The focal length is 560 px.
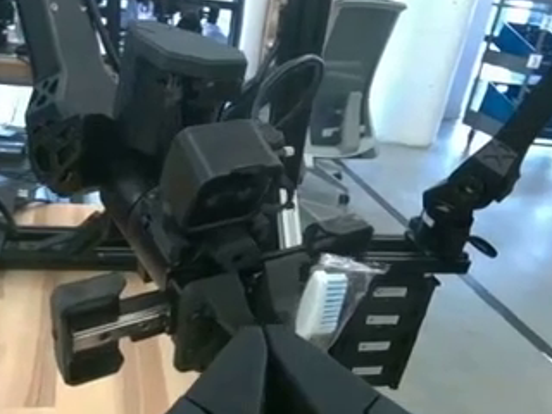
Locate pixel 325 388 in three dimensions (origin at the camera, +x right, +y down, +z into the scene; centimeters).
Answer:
(0.7, 2.5, 7.7)

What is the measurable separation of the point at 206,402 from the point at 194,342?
210mm

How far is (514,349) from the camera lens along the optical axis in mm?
2238

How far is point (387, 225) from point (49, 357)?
9.372 ft

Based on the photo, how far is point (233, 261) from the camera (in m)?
0.290

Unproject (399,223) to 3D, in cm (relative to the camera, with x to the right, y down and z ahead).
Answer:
(68.8, 9.9, 326.6)

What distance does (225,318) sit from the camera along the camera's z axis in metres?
0.263

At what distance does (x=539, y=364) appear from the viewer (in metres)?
2.159

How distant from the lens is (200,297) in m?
0.263

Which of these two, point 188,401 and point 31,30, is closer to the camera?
point 188,401

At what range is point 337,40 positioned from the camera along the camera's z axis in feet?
7.692

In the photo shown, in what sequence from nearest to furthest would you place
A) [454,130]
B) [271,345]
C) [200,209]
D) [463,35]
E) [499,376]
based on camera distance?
[271,345] → [200,209] → [499,376] → [463,35] → [454,130]

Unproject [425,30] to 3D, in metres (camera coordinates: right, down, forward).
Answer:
(1.071, -1.283, 4.312)

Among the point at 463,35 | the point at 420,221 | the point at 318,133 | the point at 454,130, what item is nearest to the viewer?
the point at 420,221

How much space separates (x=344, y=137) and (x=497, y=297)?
1026mm

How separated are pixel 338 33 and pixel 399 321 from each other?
5.899 ft

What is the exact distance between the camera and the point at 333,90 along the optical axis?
2.436m

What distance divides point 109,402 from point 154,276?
0.607ft

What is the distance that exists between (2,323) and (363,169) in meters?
3.686

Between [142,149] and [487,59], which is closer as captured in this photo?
[142,149]

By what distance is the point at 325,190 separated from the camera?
10.547 feet

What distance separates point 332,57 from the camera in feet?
7.826

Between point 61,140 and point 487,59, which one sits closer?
point 61,140
